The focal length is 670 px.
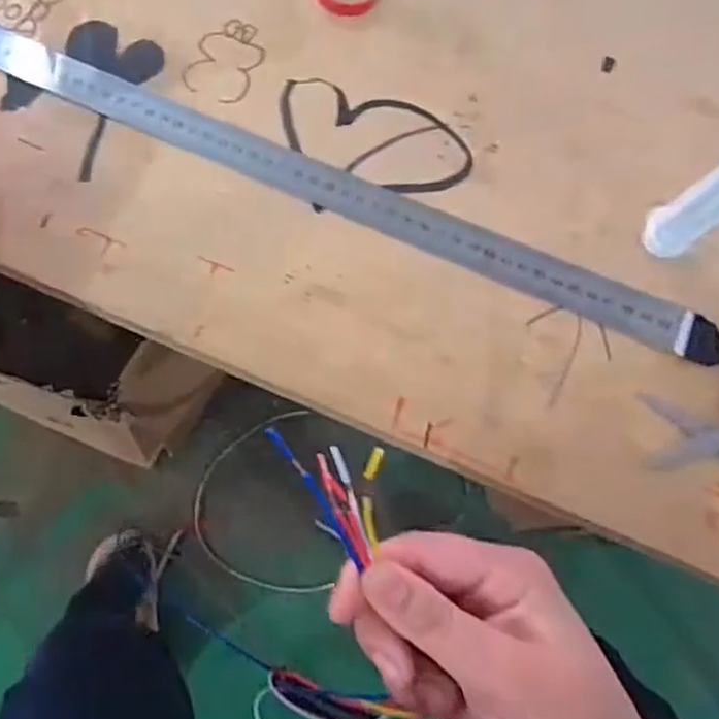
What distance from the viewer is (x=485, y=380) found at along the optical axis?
375 mm

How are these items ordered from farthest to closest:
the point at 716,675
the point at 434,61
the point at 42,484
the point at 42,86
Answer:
the point at 716,675, the point at 42,484, the point at 434,61, the point at 42,86

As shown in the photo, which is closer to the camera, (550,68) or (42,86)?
(42,86)

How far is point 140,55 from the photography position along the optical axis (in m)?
0.390

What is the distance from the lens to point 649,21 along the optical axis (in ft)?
1.572

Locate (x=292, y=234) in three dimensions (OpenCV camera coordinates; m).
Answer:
(-0.041, -0.073, 0.378)

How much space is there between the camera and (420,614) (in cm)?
27.2

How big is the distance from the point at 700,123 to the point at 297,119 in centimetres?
25.1

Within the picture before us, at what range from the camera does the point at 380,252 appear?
1.267ft

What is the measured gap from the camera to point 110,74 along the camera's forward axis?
15.01 inches

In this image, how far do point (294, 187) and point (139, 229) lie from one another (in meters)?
0.095

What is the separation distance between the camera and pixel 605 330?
1.312ft

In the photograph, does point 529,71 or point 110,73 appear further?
point 529,71

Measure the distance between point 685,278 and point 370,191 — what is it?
0.183 metres

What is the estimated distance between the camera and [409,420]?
363 millimetres

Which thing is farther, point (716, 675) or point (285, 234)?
point (716, 675)

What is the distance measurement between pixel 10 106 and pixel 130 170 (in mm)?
87

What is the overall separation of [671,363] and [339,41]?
0.271m

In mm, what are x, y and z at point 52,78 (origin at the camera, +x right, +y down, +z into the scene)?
(-191, -176, 371)

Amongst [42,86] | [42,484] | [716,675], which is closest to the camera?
[42,86]

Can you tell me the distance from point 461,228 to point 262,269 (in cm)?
11.9

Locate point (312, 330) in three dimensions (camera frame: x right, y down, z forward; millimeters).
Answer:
(-29, -17, 366)

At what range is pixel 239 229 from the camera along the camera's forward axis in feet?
1.223
